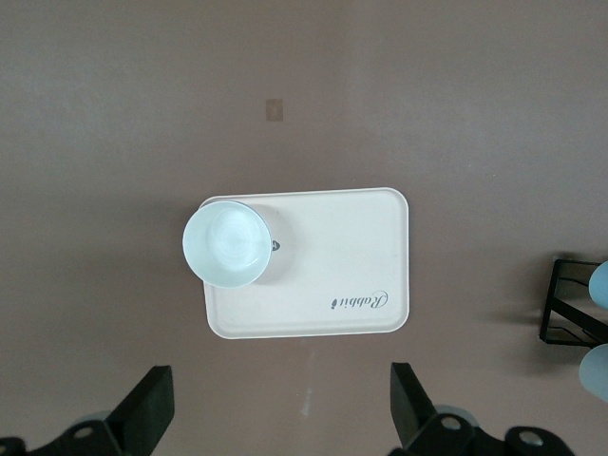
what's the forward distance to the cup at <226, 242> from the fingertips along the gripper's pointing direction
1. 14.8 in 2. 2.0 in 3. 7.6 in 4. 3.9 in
1.
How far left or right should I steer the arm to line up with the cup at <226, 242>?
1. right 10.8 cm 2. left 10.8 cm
2.
